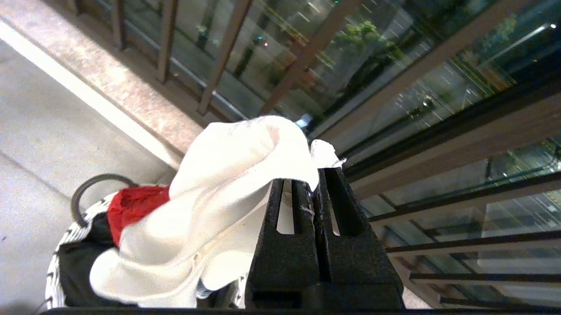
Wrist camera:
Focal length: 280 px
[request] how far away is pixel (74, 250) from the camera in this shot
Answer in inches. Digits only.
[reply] 20.0
